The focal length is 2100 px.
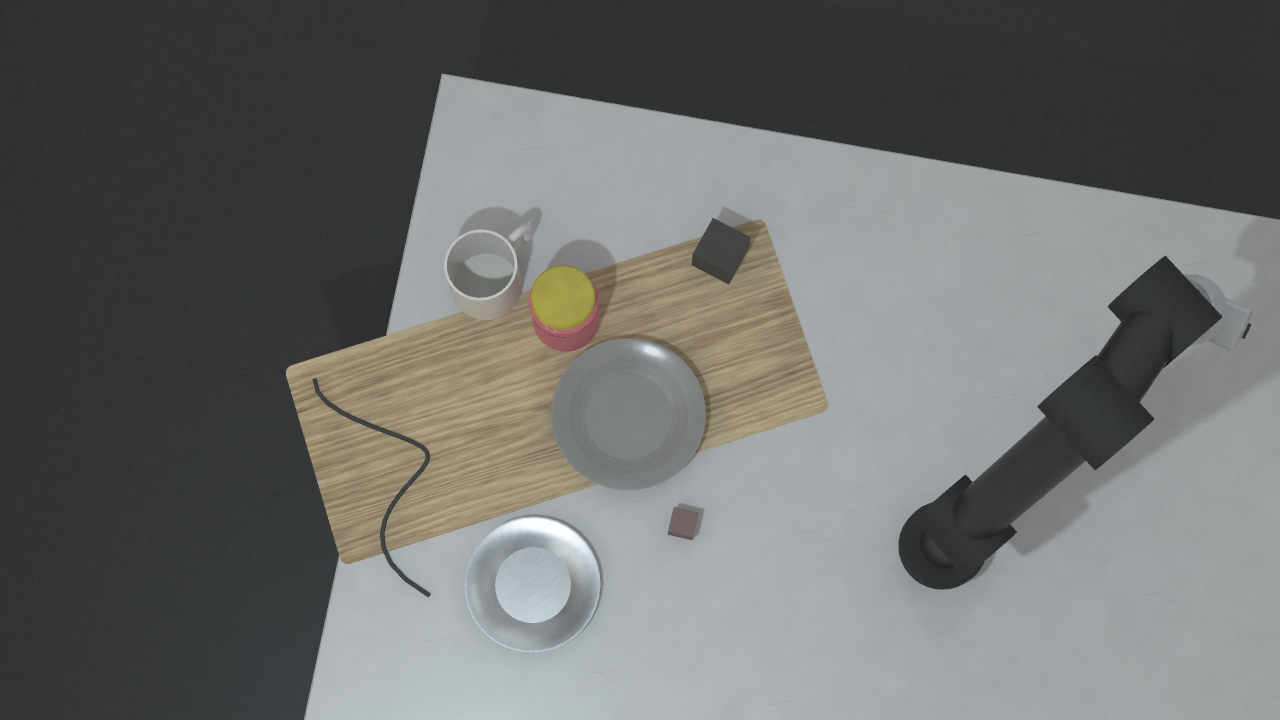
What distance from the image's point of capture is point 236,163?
3.081 meters

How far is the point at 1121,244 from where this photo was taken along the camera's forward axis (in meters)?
2.416

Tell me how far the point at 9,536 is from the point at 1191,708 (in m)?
1.642

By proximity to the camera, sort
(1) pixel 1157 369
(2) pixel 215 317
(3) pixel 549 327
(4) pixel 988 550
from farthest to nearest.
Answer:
(2) pixel 215 317 > (3) pixel 549 327 > (4) pixel 988 550 > (1) pixel 1157 369

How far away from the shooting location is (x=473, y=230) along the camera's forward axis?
7.607 ft

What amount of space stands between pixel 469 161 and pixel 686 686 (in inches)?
25.69

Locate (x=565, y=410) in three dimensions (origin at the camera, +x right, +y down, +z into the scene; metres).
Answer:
(-0.084, 0.057, 2.358)

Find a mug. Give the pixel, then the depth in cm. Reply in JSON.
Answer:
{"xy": [486, 271], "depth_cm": 240.3}

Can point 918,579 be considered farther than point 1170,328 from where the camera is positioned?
Yes

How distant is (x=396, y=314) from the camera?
2.398 metres

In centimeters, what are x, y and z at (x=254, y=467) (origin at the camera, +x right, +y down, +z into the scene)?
(-54.9, 15.3, 298.7)

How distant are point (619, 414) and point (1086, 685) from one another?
59.7 centimetres

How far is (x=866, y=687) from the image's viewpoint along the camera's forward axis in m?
2.310

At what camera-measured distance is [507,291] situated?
2.314 metres

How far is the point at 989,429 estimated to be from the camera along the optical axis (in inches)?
93.33

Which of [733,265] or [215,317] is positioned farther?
[215,317]

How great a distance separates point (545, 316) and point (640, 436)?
0.189 metres

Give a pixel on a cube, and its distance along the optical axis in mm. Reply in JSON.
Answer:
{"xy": [720, 251], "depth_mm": 2362}

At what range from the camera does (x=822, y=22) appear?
10.261 ft
